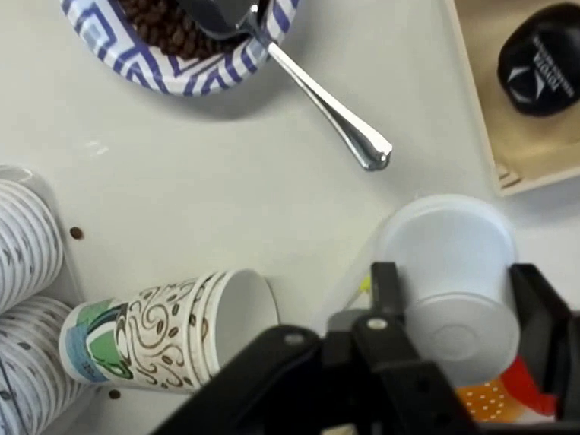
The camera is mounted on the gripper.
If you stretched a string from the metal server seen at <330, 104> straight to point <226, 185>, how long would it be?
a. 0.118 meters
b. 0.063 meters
a
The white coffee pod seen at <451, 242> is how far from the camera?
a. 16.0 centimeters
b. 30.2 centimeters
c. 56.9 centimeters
a
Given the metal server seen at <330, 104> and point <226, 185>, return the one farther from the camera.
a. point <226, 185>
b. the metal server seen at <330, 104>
a
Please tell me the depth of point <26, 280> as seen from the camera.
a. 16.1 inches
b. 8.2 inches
a
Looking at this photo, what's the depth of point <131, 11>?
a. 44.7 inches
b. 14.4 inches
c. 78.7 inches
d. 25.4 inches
b
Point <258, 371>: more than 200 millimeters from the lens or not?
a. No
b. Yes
a
